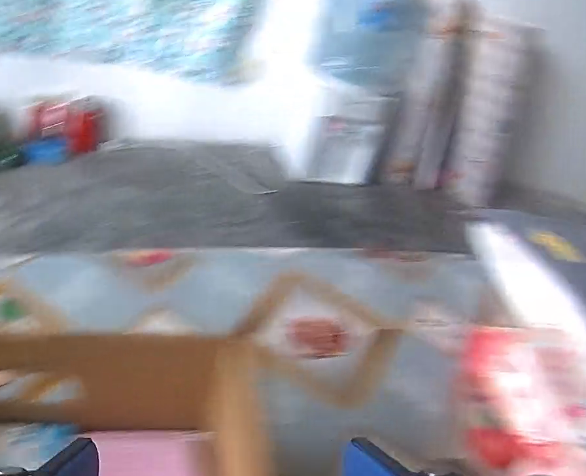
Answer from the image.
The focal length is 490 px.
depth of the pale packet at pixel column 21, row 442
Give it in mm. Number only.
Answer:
265
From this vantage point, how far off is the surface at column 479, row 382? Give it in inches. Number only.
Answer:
16.7
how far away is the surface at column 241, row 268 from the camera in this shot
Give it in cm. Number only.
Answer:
50.5
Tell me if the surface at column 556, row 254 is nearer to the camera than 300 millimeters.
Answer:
No
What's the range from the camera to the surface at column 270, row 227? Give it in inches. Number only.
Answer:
57.0
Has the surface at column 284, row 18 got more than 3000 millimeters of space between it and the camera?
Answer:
No
